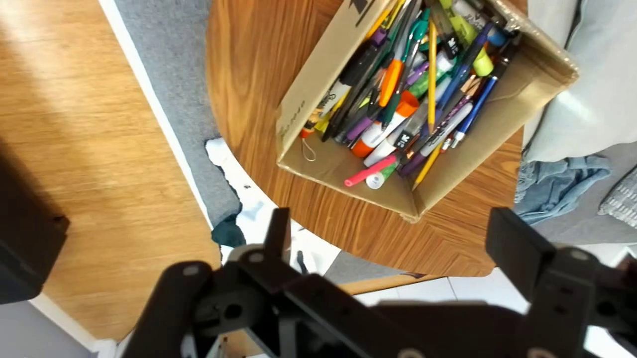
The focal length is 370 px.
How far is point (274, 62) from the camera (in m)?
0.413
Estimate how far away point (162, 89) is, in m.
0.925
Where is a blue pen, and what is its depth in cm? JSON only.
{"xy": [476, 45], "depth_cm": 34.8}
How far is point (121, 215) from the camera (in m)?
1.823
